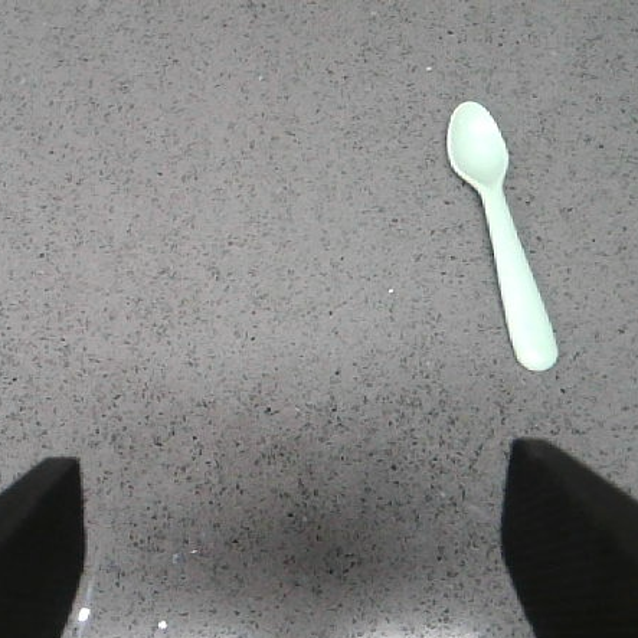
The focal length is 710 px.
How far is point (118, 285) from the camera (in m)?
0.385
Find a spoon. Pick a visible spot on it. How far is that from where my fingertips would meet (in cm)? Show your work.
Where the fingertips would meet: at (293, 492), depth: about 12.0 cm
Spoon: at (477, 151), depth: about 40.0 cm
Forward = object depth - fingertip depth = 40.0 - 12.0 = 28.0 cm
Right of the fingertips: about 10.3 cm
Down from the fingertips: about -12.1 cm
Total distance = sqrt(forward^2 + right^2 + down^2) = sqrt(28.0^2 + 10.3^2 + (-12.1)^2) = 32.2 cm
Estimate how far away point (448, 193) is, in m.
0.403
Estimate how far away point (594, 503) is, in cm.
9.5
